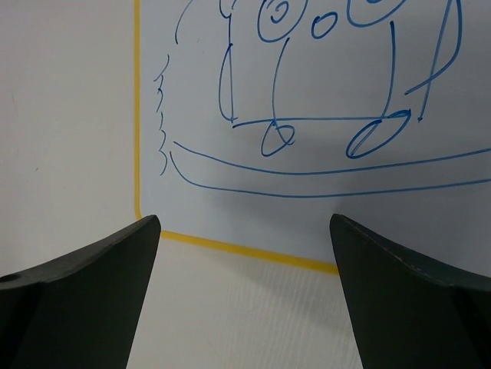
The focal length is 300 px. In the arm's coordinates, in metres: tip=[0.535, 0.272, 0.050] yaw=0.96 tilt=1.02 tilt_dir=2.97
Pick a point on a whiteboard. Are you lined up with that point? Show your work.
Whiteboard: at (285, 114)
Where the gripper would land if lowered vertically: (277, 217)
Gap right in the picture ~ 0.007 m
Gap up in the picture ~ 0.060 m
Picture right, in the arm's axes = (cos(yaw), sin(yaw)) = (cos(0.96), sin(0.96)) = (0.574, 0.819)
Picture up, in the arm's axes = (-sin(yaw), cos(yaw)) = (-0.819, 0.574)
Move = gap right * picture right + gap up * picture up = 0.007 * (0.574, 0.819) + 0.060 * (-0.819, 0.574) = (-0.045, 0.040) m
Target = tip + move = (0.535, 0.272) + (-0.045, 0.040) = (0.490, 0.312) m
Distance to move = sqrt((-0.045)**2 + 0.040**2) = 0.060 m
Lined up (within 0.02 m)? 0.060 >= 0.02, so no
